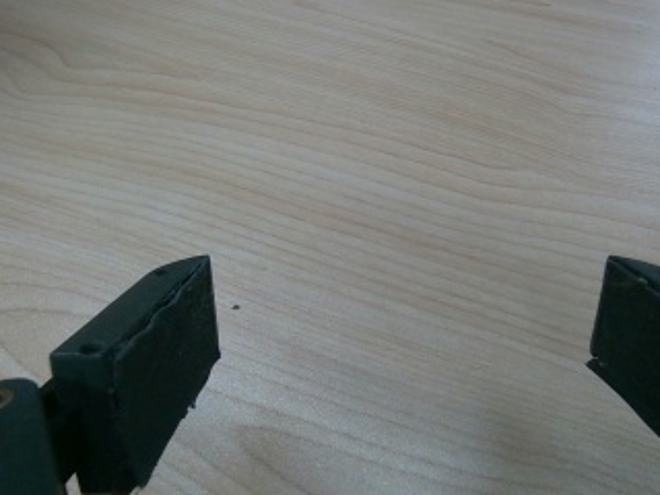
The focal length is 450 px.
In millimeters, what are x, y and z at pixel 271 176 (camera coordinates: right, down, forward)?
(-22, -28, 177)

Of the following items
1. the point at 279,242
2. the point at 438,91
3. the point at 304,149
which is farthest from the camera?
the point at 438,91

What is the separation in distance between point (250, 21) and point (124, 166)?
0.402 ft

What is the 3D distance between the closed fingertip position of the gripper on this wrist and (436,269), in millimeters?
40

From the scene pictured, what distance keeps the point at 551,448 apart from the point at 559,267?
60 millimetres

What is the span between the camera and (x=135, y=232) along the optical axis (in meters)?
0.163

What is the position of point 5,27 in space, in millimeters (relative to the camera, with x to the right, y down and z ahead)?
(-175, -119, 256)

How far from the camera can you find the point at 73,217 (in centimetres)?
16.9

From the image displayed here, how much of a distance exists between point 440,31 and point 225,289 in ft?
0.614

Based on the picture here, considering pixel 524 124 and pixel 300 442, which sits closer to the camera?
pixel 300 442

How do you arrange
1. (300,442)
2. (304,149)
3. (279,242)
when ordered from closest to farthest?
(300,442)
(279,242)
(304,149)

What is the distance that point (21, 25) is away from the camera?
258 millimetres

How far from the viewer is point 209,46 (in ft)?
0.782

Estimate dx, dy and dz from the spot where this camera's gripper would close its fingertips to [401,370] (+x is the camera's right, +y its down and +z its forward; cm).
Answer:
(0.3, 2.9, 1.6)

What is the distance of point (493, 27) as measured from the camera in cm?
24.3

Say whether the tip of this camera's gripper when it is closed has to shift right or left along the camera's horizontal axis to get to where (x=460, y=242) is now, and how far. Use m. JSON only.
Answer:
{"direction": "right", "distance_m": 0.028}

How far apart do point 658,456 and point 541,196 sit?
92 mm

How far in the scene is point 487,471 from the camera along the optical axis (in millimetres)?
110

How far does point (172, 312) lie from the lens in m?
0.077

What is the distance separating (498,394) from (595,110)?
0.148 meters

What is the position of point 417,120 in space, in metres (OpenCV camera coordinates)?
(0.039, -0.056, 0.195)

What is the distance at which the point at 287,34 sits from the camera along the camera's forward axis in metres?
0.244

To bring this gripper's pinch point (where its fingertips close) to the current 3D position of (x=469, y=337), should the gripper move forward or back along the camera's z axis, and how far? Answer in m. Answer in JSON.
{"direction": "forward", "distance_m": 0.021}

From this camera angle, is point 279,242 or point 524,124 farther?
point 524,124

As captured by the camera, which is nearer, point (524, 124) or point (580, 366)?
point (580, 366)

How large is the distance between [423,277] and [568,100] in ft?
0.412

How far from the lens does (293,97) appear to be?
208 millimetres
